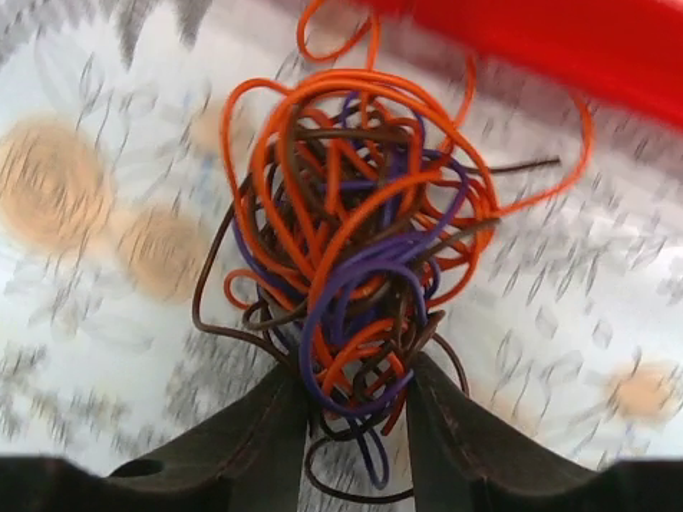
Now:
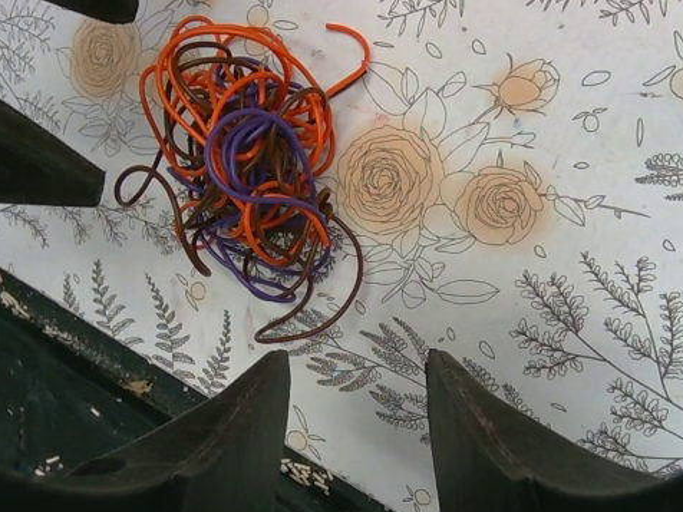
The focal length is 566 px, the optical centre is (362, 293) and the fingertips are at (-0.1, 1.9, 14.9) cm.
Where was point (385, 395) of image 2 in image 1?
out of view
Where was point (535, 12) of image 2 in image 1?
[678, 312]
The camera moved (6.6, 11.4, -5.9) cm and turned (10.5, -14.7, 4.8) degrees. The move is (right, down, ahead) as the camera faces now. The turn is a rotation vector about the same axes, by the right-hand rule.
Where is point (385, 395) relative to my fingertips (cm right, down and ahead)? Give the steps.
In image 1: out of view, so can't triangulate
Estimated depth ≈ 20.4 cm
Right of the camera = (x - centre x) · depth / focal length = (385 - 362) · 20.4 / 566 = 0.8 cm
Down from the camera = (y - centre y) · depth / focal length = (395 - 293) · 20.4 / 566 = 3.7 cm
From the fingertips = (right, down, depth) - fingertips = (0.8, 3.7, 20.4) - (-0.1, 1.9, 14.9) = (0.9, 1.8, 5.5) cm
Between the fingers? no
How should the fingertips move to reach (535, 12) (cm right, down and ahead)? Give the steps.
In image 1: (678, 312)
Lens distortion: small
Corrected for the turn = (678, 312) rotated by (-10.5, 14.7, -4.8) degrees = (922, 393)
Shift in x = 922 - 535 = 387 px
Pixels from centre = 922 - 362 = 560 px
Depth = (focal length · move right - pixels from centre · move ahead) / shift = (566 · 6.6 - 560 · (-5.9)) / 387 = (3735.6 - (-3304)) / 387 = 7039.6 / 387 = 18.2 cm
Right of the camera ≈ 5.7 cm
Down from the camera ≈ -9.1 cm
From the fingertips = (right, down, depth) - fingertips = (5.7, -9.1, 18.2) - (-0.1, 1.9, 14.9) = (5.8, -11.0, 3.3) cm
Between the fingers? no
